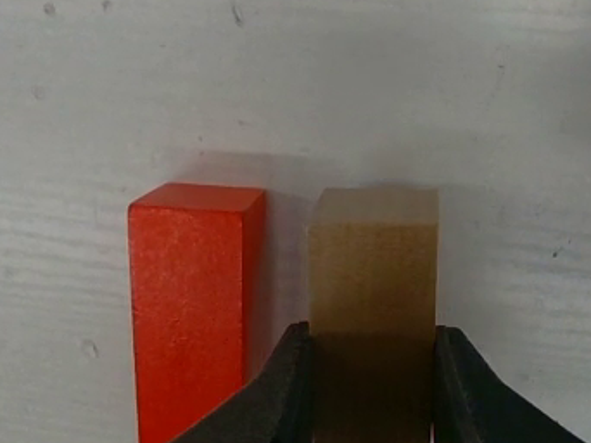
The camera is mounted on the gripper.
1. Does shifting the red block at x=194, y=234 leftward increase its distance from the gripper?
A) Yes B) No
A
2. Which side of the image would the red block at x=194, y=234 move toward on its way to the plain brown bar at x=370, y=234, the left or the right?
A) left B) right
B
